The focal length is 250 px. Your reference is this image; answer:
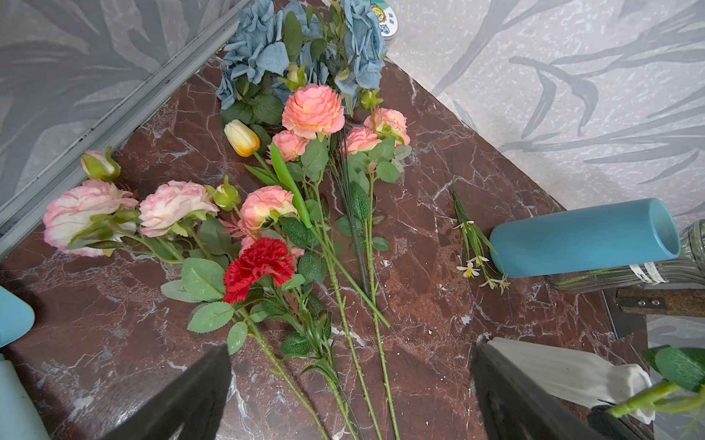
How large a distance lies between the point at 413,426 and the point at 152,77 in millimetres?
612

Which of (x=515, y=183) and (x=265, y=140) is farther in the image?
(x=515, y=183)

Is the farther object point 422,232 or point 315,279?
point 422,232

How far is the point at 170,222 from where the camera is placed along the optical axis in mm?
248

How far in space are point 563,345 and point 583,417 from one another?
0.391 feet

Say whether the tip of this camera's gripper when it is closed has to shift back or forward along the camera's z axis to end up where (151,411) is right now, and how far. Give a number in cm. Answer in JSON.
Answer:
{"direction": "back", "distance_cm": 3.1}

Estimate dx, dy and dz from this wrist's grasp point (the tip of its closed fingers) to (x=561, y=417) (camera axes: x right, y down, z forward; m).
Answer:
(0.051, -0.006, -0.036)

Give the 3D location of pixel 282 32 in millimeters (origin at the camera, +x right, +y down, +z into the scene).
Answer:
(-83, -212, 298)

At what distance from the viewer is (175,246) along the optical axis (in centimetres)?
27.5

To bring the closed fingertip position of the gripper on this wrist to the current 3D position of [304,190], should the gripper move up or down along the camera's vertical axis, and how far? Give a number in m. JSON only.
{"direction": "up", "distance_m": 0.087}

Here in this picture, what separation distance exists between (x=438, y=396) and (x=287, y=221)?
13.07 inches

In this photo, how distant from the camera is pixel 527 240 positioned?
0.41m

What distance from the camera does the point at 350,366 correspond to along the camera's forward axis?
1.095 ft

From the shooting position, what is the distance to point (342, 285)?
35.6cm

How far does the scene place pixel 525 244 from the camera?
0.41 m

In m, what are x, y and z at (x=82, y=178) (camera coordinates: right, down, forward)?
(-0.308, -0.043, 0.282)

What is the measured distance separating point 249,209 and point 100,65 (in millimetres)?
253

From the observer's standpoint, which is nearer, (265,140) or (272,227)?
(272,227)

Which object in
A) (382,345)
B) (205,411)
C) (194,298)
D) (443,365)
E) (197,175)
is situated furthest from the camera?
(443,365)

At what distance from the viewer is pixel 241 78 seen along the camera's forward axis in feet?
1.02

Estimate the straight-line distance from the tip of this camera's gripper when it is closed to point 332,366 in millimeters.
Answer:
239

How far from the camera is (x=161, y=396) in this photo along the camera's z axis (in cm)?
6.9

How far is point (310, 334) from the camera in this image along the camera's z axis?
0.947ft

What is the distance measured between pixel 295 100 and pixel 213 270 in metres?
0.20

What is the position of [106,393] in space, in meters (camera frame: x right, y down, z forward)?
(-0.239, 0.160, 0.241)

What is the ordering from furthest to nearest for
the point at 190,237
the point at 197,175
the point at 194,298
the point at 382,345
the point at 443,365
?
the point at 443,365, the point at 382,345, the point at 197,175, the point at 190,237, the point at 194,298

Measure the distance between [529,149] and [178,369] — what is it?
0.73 meters
